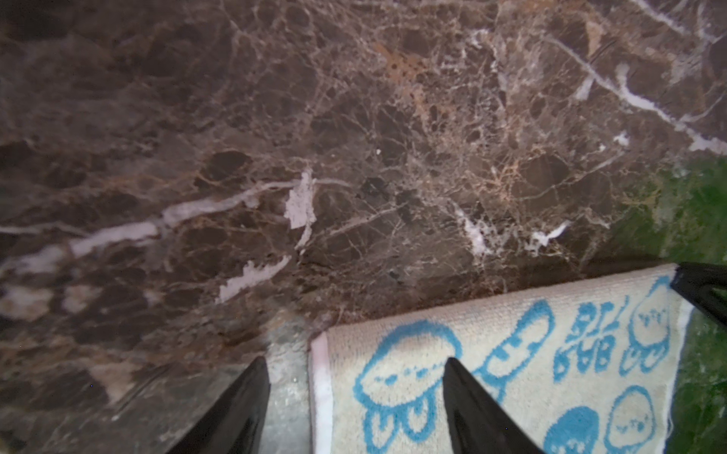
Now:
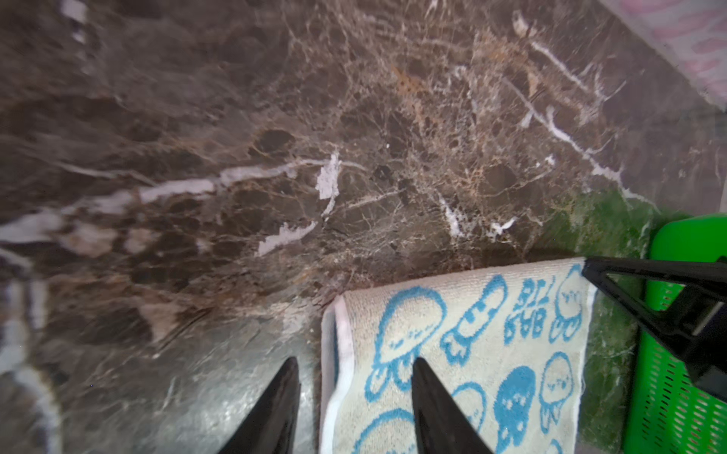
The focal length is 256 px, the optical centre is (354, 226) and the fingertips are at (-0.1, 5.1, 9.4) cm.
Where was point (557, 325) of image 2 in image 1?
[632, 355]
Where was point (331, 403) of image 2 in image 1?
[319, 452]
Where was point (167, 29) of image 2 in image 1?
[75, 47]
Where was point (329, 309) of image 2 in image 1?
[311, 353]
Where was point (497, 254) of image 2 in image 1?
[541, 270]
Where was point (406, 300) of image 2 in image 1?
[405, 339]
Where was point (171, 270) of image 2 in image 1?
[119, 327]
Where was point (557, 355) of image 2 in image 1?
[632, 390]
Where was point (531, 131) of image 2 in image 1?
[592, 103]
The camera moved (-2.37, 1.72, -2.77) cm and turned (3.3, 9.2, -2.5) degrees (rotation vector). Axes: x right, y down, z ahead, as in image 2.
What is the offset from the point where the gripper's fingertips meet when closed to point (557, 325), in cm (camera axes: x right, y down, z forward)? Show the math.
Match in image 1: (632, 355)
Lens distortion: small
Without the rotation = (632, 355) rotated by (-3.3, -9.2, 2.5) degrees = (556, 364)
Disparity in y = 364 - 325 = 39 px
Pixels from centre = 364 - 226 = 138 px
Depth = (focal length * move down - pixels from centre * move ahead) / disparity = (256 * 1.72 - 138 * (-2.77)) / 39 = (440.32 - (-382.26)) / 39 = 822.58 / 39 = 21.1 cm
Right of the camera ≈ 16.9 cm
Down from the camera ≈ 7.7 cm
From the fingertips = (right, down, depth) - fingertips = (16.9, 7.7, 21.1) - (-0.1, 5.1, 9.4) = (17.0, 2.6, 11.7) cm
Is that point where the fingertips would close? no
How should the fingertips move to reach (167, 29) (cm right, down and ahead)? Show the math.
Match in image 1: (75, 47)
Lens distortion: small
Without the rotation = (75, 47) rotated by (-3.3, -9.2, 2.5) degrees = (-8, 18)
Disparity in x = -8 - 167 = -175 px
Pixels from centre = -8 - 354 = -362 px
Depth = (focal length * move right - pixels from centre * move ahead) / disparity = (256 * (-2.37) - (-362) * (-2.77)) / (-175) = (-606.72 - 1002.74) / (-175) = -1609.46 / (-175) = 9.2 cm
Right of the camera ≈ -6.7 cm
Down from the camera ≈ -6.7 cm
From the fingertips = (right, down, depth) - fingertips = (-6.7, -6.7, 9.2) - (-0.1, 5.1, 9.4) = (-6.6, -11.8, -0.2) cm
Is that point where the fingertips would close? no
